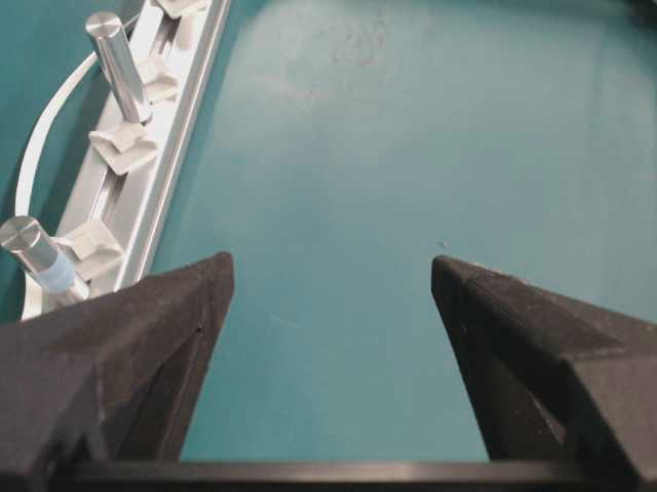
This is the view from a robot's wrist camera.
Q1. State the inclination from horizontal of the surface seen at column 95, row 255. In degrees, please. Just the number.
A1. 8

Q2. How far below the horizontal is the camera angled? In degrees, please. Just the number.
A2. 65

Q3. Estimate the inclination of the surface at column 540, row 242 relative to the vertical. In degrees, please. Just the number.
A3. 90

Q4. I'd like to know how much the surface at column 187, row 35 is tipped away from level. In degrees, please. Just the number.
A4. 10

